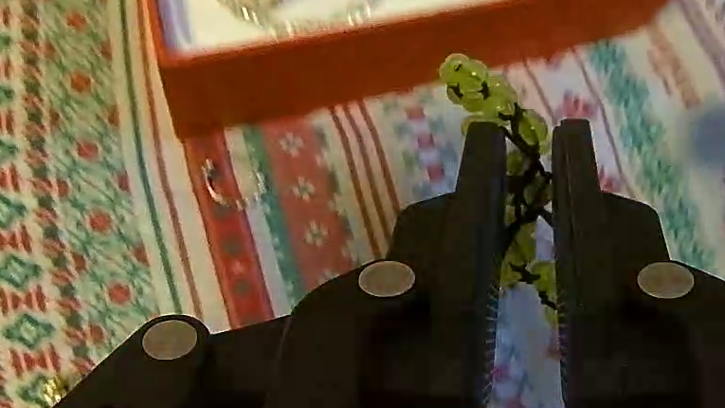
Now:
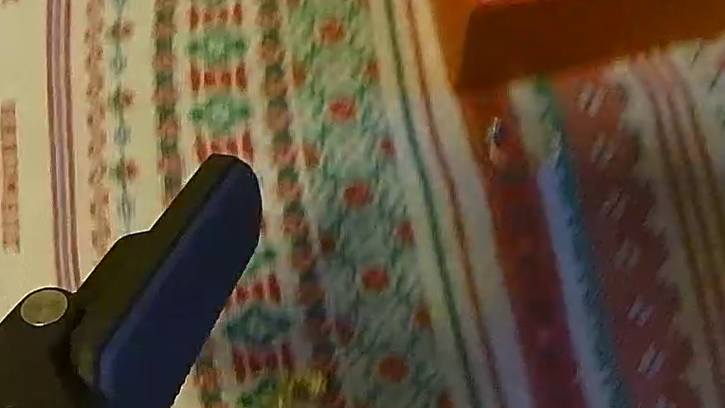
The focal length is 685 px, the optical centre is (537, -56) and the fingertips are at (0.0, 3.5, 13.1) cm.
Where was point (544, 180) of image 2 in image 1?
[253, 212]
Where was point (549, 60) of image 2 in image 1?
[254, 109]
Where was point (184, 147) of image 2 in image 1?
out of view
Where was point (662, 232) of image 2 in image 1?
[358, 258]
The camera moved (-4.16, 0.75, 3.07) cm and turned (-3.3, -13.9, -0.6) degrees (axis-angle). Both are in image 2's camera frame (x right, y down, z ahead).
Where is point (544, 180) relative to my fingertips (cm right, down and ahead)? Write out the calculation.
In image 1: (253, 212)
Lens distortion: too large to triangulate
Estimated depth ≈ 17.3 cm
Right of the camera ≈ 0.2 cm
Down from the camera ≈ 6.2 cm
Offset = (right, down, depth) - fingertips = (0.2, 6.2, 17.3) - (0.0, 3.5, 13.1) = (0.2, 2.7, 4.2) cm
Between the fingers? no
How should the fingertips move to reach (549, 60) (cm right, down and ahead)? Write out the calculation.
In image 1: (254, 109)
Lens distortion: too large to triangulate
Estimated depth ≈ 17.4 cm
Right of the camera = (x - centre x) · depth / focal length = (549 - 537) · 17.4 / 685 = 0.3 cm
Down from the camera = (y - centre y) · depth / focal length = (60 - (-56)) · 17.4 / 685 = 2.9 cm
Offset = (right, down, depth) - fingertips = (0.3, 2.9, 17.4) - (0.0, 3.5, 13.1) = (0.3, -0.6, 4.3) cm
Between the fingers? no
